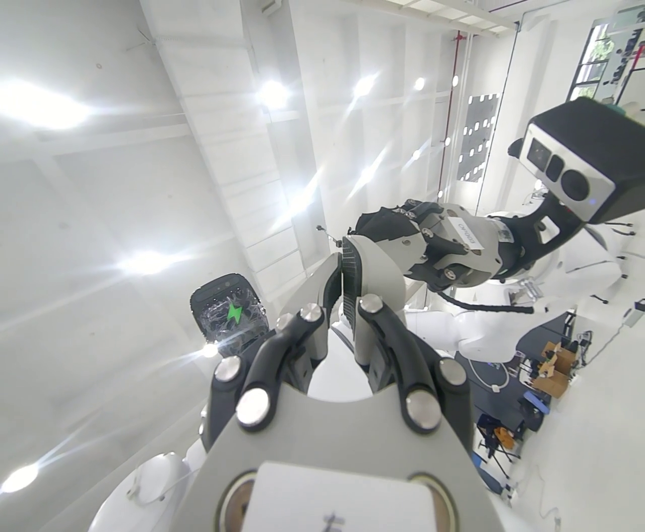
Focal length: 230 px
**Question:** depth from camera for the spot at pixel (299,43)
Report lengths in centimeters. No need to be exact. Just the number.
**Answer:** 403

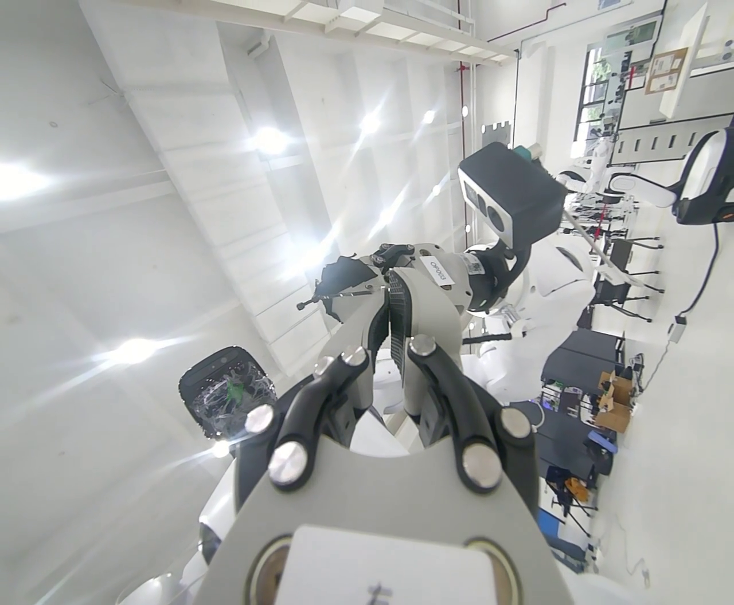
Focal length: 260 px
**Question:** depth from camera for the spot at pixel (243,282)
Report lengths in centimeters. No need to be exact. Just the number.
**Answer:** 422

